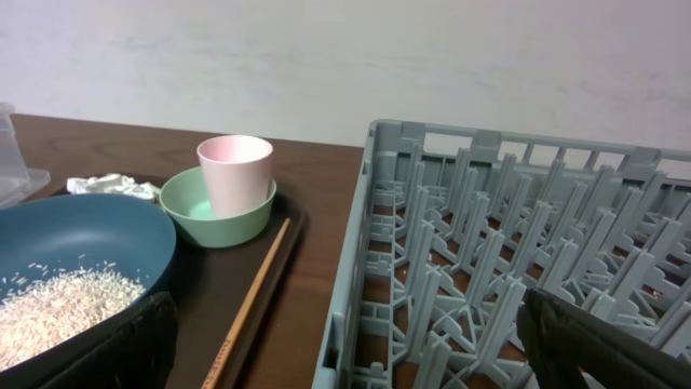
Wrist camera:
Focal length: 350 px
Turned upside down by a half turn, would the image show the rice at (66, 303) in its left half?
a. yes
b. no
b.
Between the dark-blue bowl at (68, 231) and the image centre, which has the smaller pixel x-coordinate, the object or the centre?
a. the centre
b. the object
b.
